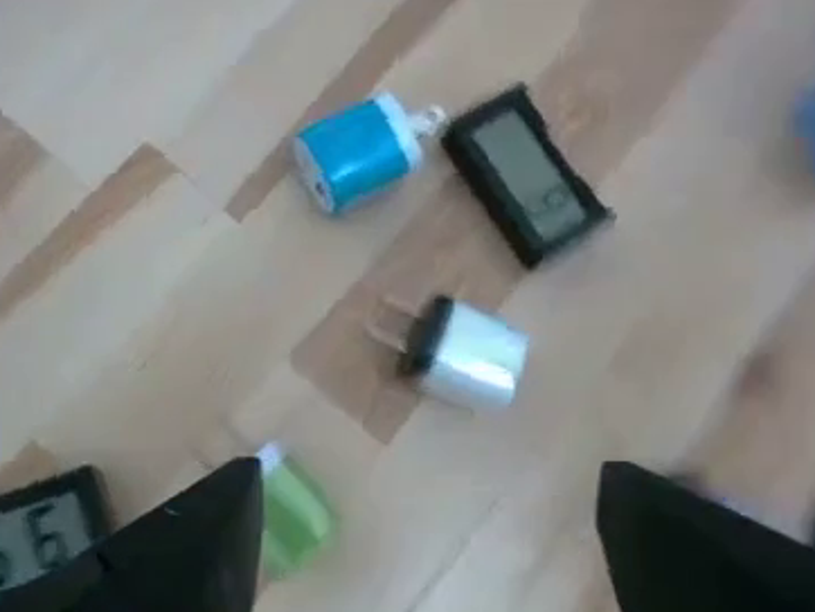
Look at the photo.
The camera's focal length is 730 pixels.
which direction should the gripper slide sideways so it gets closer to the green block at pixel x=289, y=516?
Answer: left
To put the green block at pixel x=289, y=516 where the white charger is, should it go right or left in the photo?
Answer: right
The green block at pixel x=289, y=516 is the destination. Which way should the digital clock be pushed: left or right?
Answer: right
Is it true that advancing the gripper 30 centimeters would make its fingertips overshoot the green block at pixel x=289, y=516? Answer yes or no.
Answer: yes
Starting at the green block at pixel x=289, y=516 in the picture, would you move down or up to reach the white charger?
Answer: up
